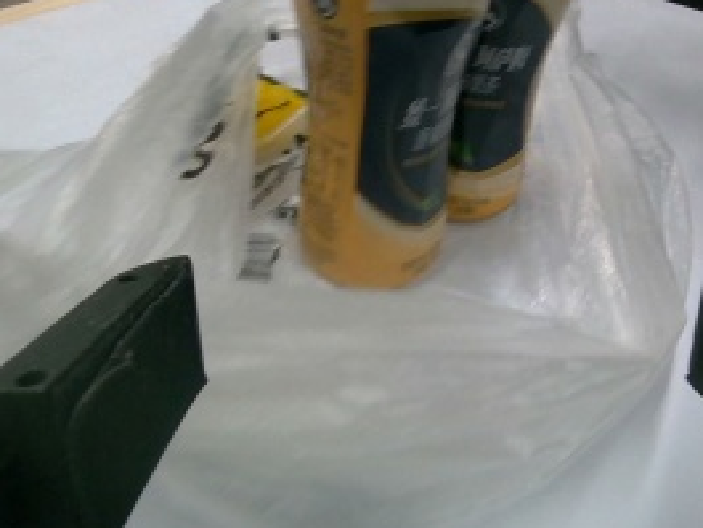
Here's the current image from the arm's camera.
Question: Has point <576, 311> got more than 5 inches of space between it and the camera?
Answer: Yes.

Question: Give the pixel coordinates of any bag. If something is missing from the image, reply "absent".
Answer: <425, 391>

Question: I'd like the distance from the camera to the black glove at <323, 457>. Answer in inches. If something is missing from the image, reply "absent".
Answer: absent

